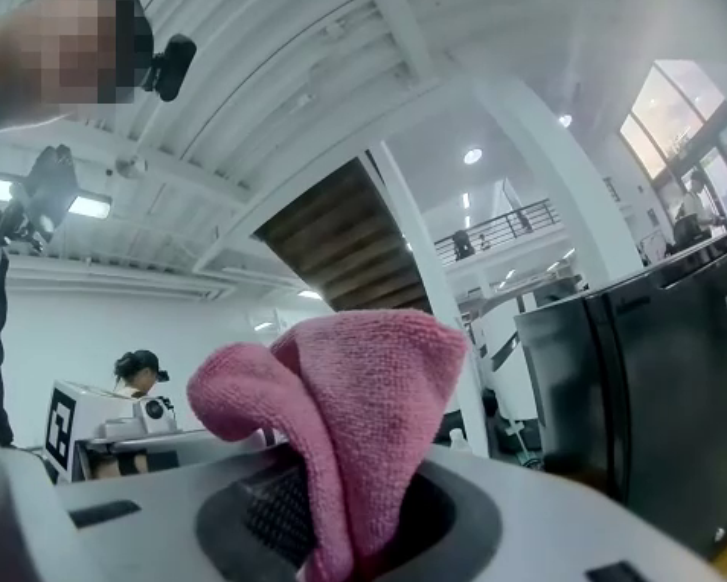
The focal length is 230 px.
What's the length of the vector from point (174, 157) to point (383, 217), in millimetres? 1897 millimetres
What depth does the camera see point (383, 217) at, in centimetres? 235.3 centimetres
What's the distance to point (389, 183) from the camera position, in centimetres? 156.1 centimetres
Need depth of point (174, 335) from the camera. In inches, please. 85.3 inches
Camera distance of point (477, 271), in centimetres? 632.6 centimetres
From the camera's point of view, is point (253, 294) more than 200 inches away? No
